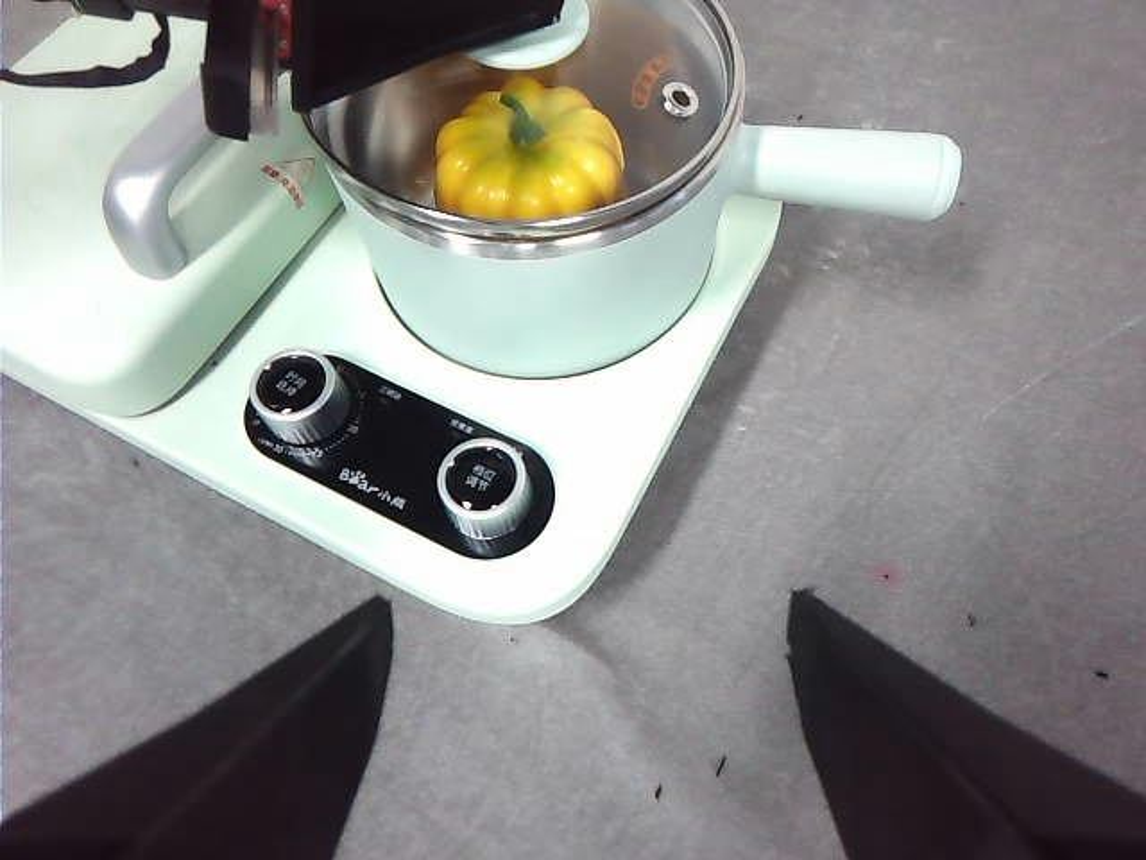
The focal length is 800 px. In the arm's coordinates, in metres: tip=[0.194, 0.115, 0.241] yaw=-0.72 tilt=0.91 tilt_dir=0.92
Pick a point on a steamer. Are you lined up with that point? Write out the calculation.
Steamer: pixel (539, 289)
Where the gripper would land if lowered vertically: (634, 798)
Gap right in the image ≈ -0.025 m
Gap up in the image ≈ 0.147 m
Image right, in the arm's axes = (cos(yaw), sin(yaw)) = (cos(-0.72), sin(-0.72)) = (0.752, -0.659)
Image up, in the arm's axes = (-sin(yaw), cos(yaw)) = (0.659, 0.752)
Move = gap right * image right + gap up * image up = -0.025 * (0.752, -0.659) + 0.147 * (0.659, 0.752) = (0.078, 0.127) m
Goal = tip + move = (0.194, 0.115) + (0.078, 0.127) = (0.272, 0.242) m
Distance to move = sqrt(0.078^2 + 0.127^2) = 0.149 m
Lined up (within 0.02 m)? 0.149 >= 0.02, so no
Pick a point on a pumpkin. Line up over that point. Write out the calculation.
Pumpkin: pixel (529, 151)
Where the gripper would land if lowered vertically: (634, 798)
Gap right in the image ≈ -0.033 m
Gap up in the image ≈ 0.223 m
Image right, in the arm's axes = (cos(yaw), sin(yaw)) = (cos(-0.72), sin(-0.72)) = (0.752, -0.659)
Image up, in the arm's axes = (-sin(yaw), cos(yaw)) = (0.659, 0.752)
Move = gap right * image right + gap up * image up = -0.033 * (0.752, -0.659) + 0.223 * (0.659, 0.752) = (0.122, 0.189) m
Goal = tip + move = (0.194, 0.115) + (0.122, 0.189) = (0.316, 0.304) m
Distance to move = sqrt(0.122^2 + 0.189^2) = 0.225 m
Lined up before moving (within 0.02 m)? 0.225 >= 0.02, so no
